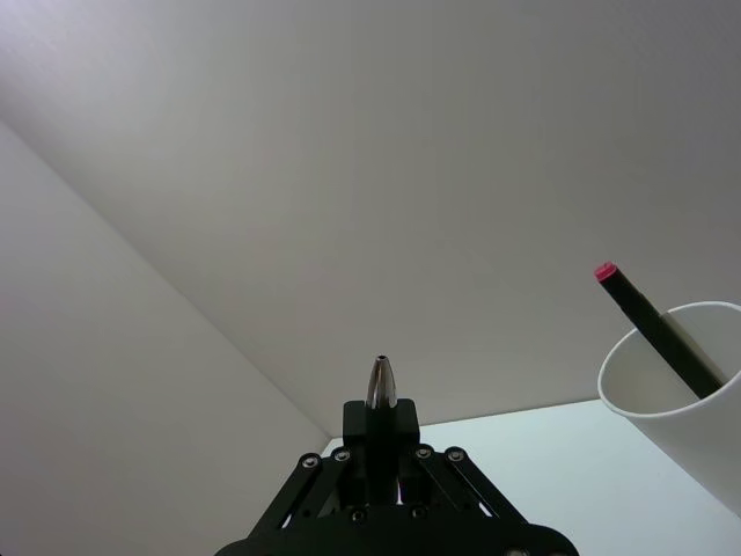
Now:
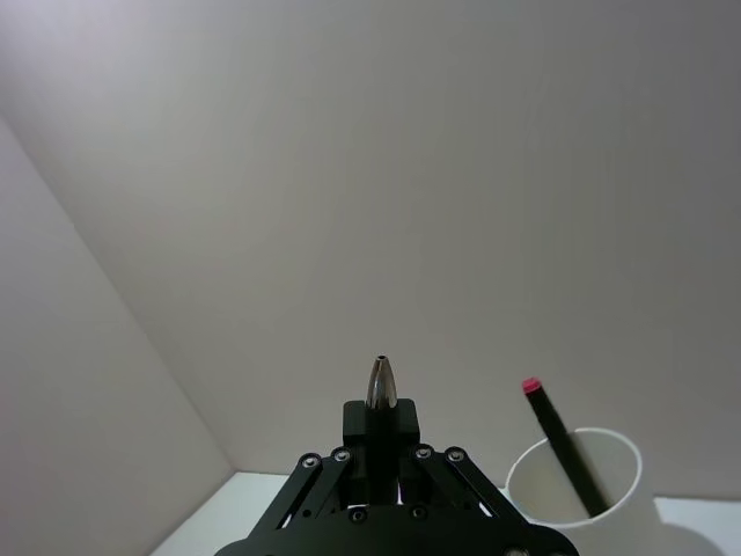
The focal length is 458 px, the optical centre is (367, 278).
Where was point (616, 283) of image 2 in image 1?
[685, 131]
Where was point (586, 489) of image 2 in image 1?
[691, 372]
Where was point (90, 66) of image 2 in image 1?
[92, 74]
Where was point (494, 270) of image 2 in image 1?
[538, 159]
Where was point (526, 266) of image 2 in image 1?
[573, 144]
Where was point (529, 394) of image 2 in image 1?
[604, 281]
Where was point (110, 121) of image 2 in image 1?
[124, 123]
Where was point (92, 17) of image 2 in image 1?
[77, 22]
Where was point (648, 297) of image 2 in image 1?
[730, 136]
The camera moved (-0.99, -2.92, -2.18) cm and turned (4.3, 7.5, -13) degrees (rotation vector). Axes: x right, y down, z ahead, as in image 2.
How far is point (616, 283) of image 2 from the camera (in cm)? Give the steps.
Same point in image 1: (685, 131)
Lens distortion: small
Without the rotation = (685, 131) rotated by (-4.3, -7.5, 13) degrees = (618, 239)
Disparity in y = 239 - 283 = -44 px
Pixels from centre = 239 - 278 = -39 px
Depth = (focal length * move down - pixels from centre * move ahead) / disparity = (458 * (-2.92) - (-39) * (-2.18)) / (-44) = (-1337.36 - 85.02) / (-44) = -1422.38 / (-44) = 32.3 cm
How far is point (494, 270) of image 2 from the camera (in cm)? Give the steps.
Same point in image 1: (538, 159)
Lens distortion: small
Without the rotation = (538, 159) rotated by (-4.3, -7.5, 13) degrees = (488, 231)
Disparity in y = 231 - 270 = -39 px
Pixels from centre = 231 - 278 = -47 px
Depth = (focal length * move down - pixels from centre * move ahead) / disparity = (458 * (-2.92) - (-47) * (-2.18)) / (-39) = (-1337.36 - 102.46) / (-39) = -1439.82 / (-39) = 36.9 cm
